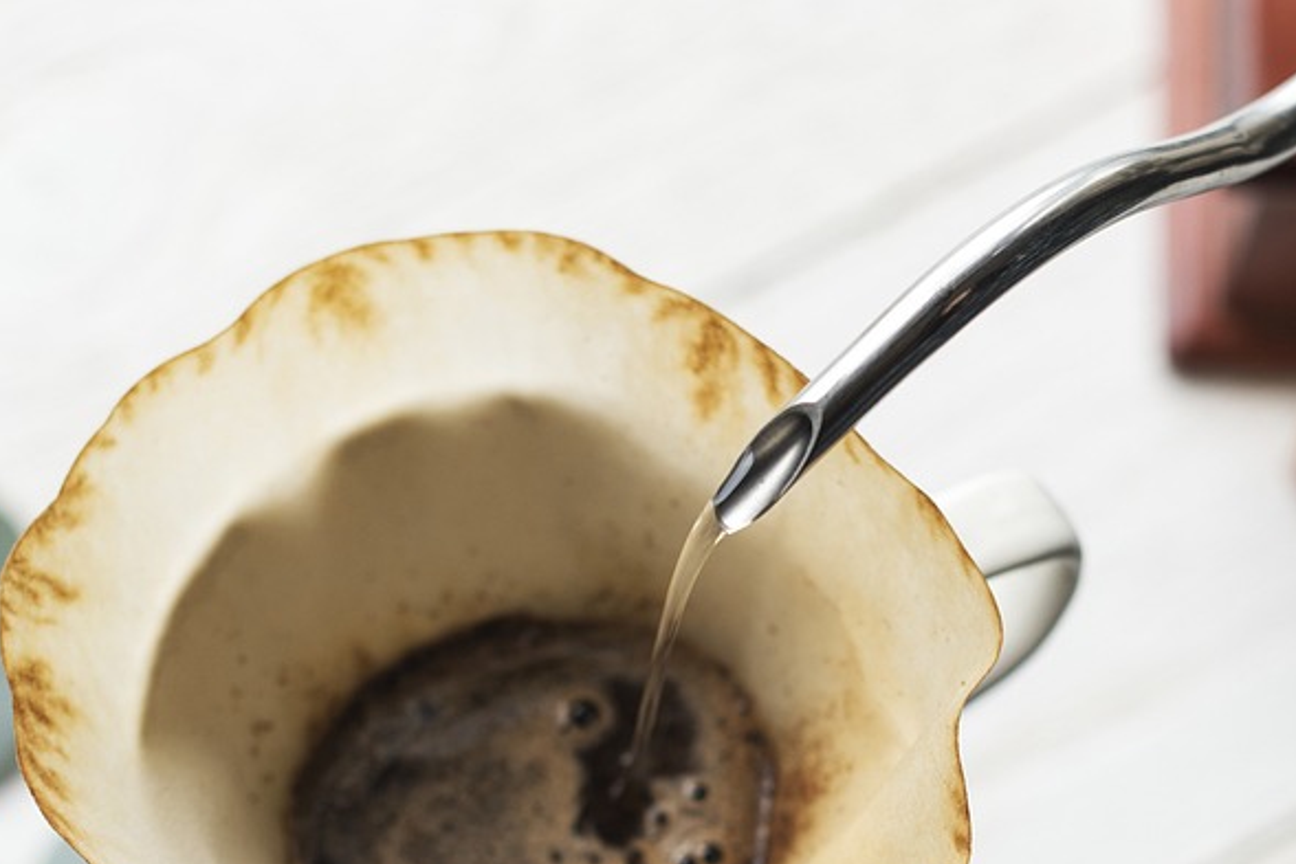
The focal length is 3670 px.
I'm trying to tell which is farther from the camera, the point at (x=1169, y=563) or the paper coffee filter.
Answer:
The point at (x=1169, y=563).
which of the point at (x=661, y=370) and the point at (x=1116, y=544) does the camera see from farther away
Answer:
The point at (x=1116, y=544).
what depth is the point at (x=359, y=836) at
In cm, please. Round it.
Answer:
Roughly 56 cm.
So how far is the paper coffee filter near (x=449, y=530) from the point at (x=1116, y=544)? In cm, please. Round it.
Answer:
Roughly 20 cm.
Using depth, how far is the point at (x=359, y=836) from the point at (x=1169, y=563)? In cm, please. Round it.
Answer:
Roughly 21 cm.
